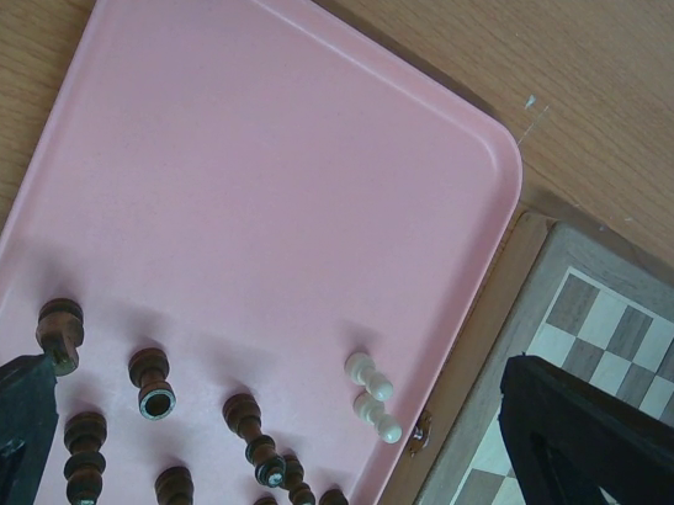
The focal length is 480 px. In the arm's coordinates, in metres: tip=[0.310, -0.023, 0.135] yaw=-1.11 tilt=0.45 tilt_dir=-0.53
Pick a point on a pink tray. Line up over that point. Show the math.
Pink tray: at (259, 197)
Where the gripper would land: (174, 242)
Gap right in the image ≈ 0.038 m
Gap up in the image ≈ 0.017 m
Image right, in the arm's axes = (cos(yaw), sin(yaw)) = (cos(-1.11), sin(-1.11)) = (0.445, -0.896)
Image up, in the arm's axes = (-sin(yaw), cos(yaw)) = (0.896, 0.445)
Move = gap right × image right + gap up × image up = 0.038 × (0.445, -0.896) + 0.017 × (0.896, 0.445) = (0.032, -0.026) m
Target = tip + move = (0.310, -0.023) + (0.032, -0.026) = (0.342, -0.049) m
Length of the move = √(0.032² + (-0.026)²) = 0.041 m
Lined up to begin with (within 0.02 m)? 0.041 ≥ 0.02, so no
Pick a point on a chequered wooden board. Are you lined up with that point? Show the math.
Chequered wooden board: at (595, 333)
Where the gripper would land: (174, 242)
Gap right in the image ≈ 0.241 m
Gap up in the image ≈ -0.073 m
Image right, in the arm's axes = (cos(yaw), sin(yaw)) = (cos(-1.11), sin(-1.11)) = (0.445, -0.896)
Image up, in the arm's axes = (-sin(yaw), cos(yaw)) = (0.896, 0.445)
Move = gap right × image right + gap up × image up = 0.241 × (0.445, -0.896) + (-0.073) × (0.896, 0.445) = (0.042, -0.248) m
Target = tip + move = (0.310, -0.023) + (0.042, -0.248) = (0.352, -0.271) m
Length of the move = √(0.042² + (-0.248)²) = 0.252 m
Lined up (within 0.02 m)? 0.252 ≥ 0.02, so no
